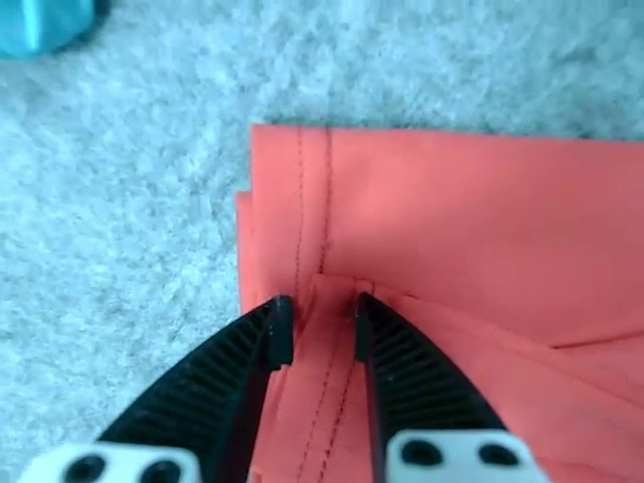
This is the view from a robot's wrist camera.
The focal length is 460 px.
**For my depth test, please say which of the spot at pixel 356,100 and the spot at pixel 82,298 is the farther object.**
The spot at pixel 82,298.

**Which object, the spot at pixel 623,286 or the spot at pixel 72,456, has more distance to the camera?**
The spot at pixel 623,286.

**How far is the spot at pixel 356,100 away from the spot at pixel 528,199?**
~1.9 in.

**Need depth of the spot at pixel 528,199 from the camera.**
~4.4 in.

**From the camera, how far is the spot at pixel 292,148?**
~4.4 in.

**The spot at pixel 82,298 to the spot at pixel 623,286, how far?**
~5.8 in.

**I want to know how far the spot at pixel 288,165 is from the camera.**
~4.4 in.

